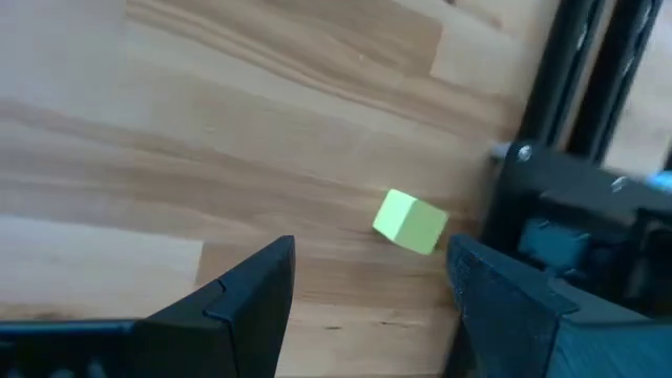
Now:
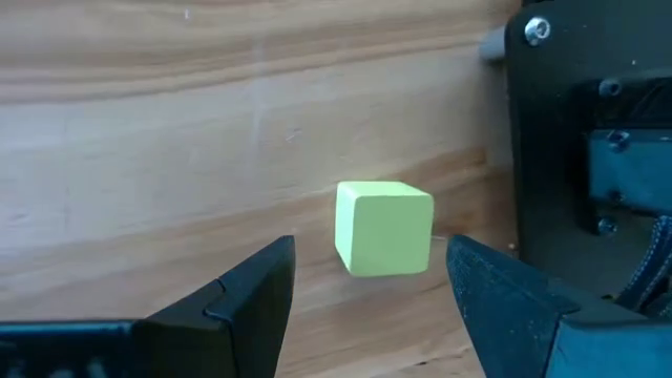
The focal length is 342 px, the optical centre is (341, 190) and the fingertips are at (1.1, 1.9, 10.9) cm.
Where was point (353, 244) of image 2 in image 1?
[401, 225]
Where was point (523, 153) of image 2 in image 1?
[494, 213]
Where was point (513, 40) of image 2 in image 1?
[511, 153]
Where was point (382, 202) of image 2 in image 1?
[424, 208]
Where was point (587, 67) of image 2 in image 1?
[538, 183]
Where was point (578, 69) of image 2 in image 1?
[533, 182]
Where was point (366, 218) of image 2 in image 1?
[414, 213]
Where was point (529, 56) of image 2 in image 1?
[516, 164]
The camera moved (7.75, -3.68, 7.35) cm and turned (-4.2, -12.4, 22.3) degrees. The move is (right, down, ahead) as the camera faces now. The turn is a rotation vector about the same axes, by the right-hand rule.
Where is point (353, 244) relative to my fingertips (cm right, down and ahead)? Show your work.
In image 1: (401, 225)
Lens distortion: small
Without the rotation = (401, 225) rotated by (4.2, 12.4, -22.3) degrees = (484, 160)
Disparity in x = 484 - 353 = 131 px
Pixels from centre = 484 - 341 = 143 px
Depth = (focal length · move right - pixels from centre · move ahead) / disparity = (342 · 7.75 - 143 · 7.35) / 131 = (2650.5 - 1051.05) / 131 = 1599.45 / 131 = 12.2 cm
Right of the camera = (x - centre x) · depth / focal length = (353 - 341) · 12.2 / 342 = 0.4 cm
Down from the camera = (y - centre y) · depth / focal length = (244 - 190) · 12.2 / 342 = 1.9 cm
Offset = (right, down, depth) - fingertips = (0.4, 1.9, 12.2) - (1.1, 1.9, 10.9) = (-0.7, 0.0, 1.3) cm
Would the fingertips close on that exact spot? maybe
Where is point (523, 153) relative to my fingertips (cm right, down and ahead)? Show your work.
In image 1: (494, 213)
Lens distortion: small
Without the rotation = (494, 213) rotated by (4.2, 12.4, -22.3) degrees = (585, 106)
Disparity in x = 585 - 523 = 62 px
Pixels from centre = 585 - 341 = 244 px
Depth = (focal length · move right - pixels from centre · move ahead) / disparity = (342 · 7.75 - 244 · 7.35) / 62 = (2650.5 - 1793.4) / 62 = 857.1 / 62 = 13.8 cm
Right of the camera = (x - centre x) · depth / focal length = (523 - 341) · 13.8 / 342 = 7.3 cm
Down from the camera = (y - centre y) · depth / focal length = (153 - 190) · 13.8 / 342 = -1.5 cm
Offset = (right, down, depth) - fingertips = (7.3, -1.5, 13.8) - (1.1, 1.9, 10.9) = (6.2, -3.4, 2.9) cm
Would the fingertips close on that exact spot? no
